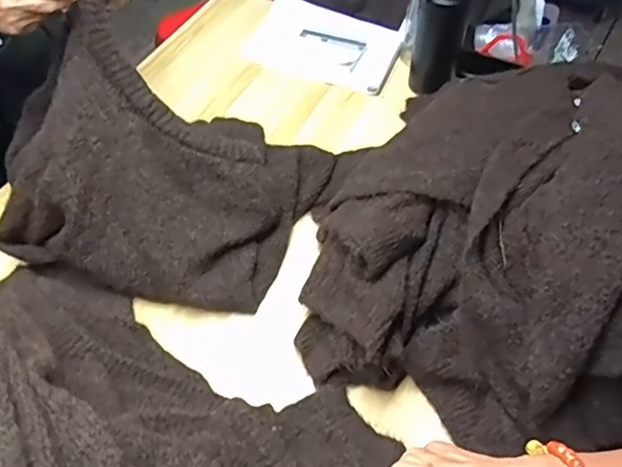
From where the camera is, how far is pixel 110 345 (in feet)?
2.212

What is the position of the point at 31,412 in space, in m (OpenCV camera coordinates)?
(-0.211, 0.135, 0.418)

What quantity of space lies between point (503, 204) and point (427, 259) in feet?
0.372

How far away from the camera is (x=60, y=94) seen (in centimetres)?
69.3

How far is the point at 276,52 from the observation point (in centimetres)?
106.7

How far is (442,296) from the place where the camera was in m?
0.684

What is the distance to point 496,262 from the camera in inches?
23.94

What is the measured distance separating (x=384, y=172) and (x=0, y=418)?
50.2cm

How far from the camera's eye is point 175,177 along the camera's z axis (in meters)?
0.732

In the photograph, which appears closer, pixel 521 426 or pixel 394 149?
pixel 521 426

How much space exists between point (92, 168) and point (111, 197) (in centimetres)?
4.3

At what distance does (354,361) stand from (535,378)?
195 mm

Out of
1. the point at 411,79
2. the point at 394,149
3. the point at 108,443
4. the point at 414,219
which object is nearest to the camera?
the point at 108,443

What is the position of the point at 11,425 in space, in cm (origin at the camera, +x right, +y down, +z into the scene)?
(-21.6, 13.8, 40.0)

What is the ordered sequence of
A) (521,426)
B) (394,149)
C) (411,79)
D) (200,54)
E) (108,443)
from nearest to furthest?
(108,443)
(521,426)
(394,149)
(411,79)
(200,54)

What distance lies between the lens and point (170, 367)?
0.667 metres

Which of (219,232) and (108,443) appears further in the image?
(219,232)

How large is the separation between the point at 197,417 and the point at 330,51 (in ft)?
2.416

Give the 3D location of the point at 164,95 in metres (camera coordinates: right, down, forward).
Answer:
(-0.301, -0.285, 1.144)

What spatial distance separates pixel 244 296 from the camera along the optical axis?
725 millimetres

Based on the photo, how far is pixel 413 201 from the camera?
2.221 ft

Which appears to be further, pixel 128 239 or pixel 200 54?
pixel 200 54

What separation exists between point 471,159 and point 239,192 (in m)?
0.302
